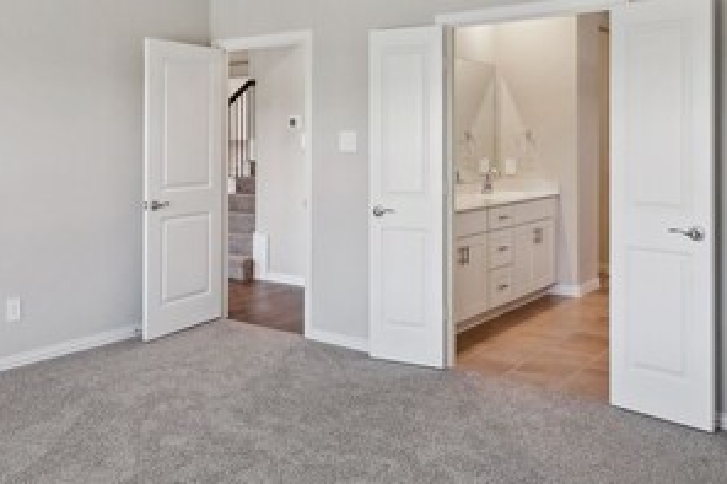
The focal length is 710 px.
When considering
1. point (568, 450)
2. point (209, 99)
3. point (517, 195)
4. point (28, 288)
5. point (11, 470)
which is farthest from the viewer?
point (517, 195)

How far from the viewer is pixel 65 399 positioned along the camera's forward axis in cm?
361

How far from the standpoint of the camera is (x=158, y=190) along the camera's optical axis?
467 cm

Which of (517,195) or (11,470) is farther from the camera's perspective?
(517,195)

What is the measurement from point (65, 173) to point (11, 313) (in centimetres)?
92

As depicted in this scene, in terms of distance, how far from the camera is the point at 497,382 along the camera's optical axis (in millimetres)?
4234

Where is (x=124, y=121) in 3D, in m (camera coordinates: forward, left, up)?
(4.57, 1.64, 0.82)

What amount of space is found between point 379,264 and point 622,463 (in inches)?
69.6

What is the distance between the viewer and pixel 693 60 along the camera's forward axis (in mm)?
3496

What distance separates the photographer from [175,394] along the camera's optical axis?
3.77 metres

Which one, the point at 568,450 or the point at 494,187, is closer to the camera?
the point at 568,450

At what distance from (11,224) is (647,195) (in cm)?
345

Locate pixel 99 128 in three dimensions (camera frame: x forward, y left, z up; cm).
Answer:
(441, 175, 75)

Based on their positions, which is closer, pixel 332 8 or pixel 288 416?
pixel 288 416

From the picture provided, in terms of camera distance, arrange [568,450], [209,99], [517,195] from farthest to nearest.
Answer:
[517,195] > [209,99] > [568,450]

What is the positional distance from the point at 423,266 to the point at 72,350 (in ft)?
7.46

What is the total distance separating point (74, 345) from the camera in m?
4.39

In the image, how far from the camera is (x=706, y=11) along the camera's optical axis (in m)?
3.43

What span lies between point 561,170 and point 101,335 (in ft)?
13.7

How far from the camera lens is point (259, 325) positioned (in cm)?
526

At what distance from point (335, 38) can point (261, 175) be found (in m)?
2.61

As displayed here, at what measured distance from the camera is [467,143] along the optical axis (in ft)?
20.4

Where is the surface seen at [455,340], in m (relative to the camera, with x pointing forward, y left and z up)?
(4.97, -0.57, -0.63)
